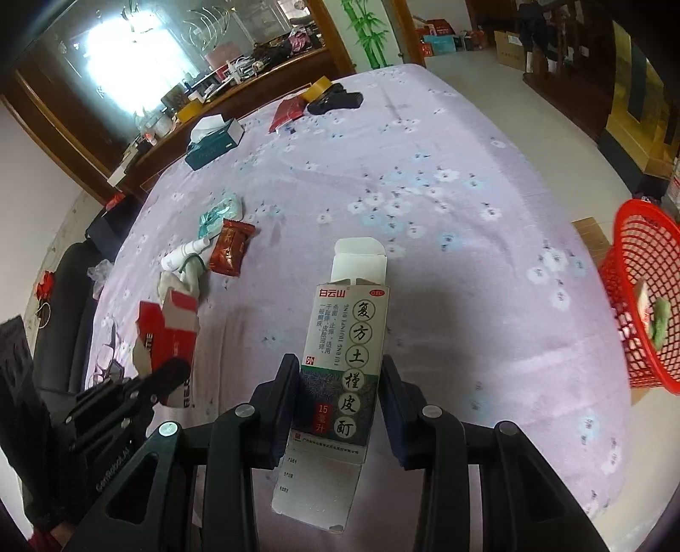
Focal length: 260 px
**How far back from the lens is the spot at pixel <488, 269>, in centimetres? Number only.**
19.0

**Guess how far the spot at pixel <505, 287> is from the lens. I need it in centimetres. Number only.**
17.8

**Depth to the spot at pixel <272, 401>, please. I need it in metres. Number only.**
0.083

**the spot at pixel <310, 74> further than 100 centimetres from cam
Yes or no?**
no

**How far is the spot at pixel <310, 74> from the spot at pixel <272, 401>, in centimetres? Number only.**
95.9

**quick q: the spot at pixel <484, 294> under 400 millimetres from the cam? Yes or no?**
yes

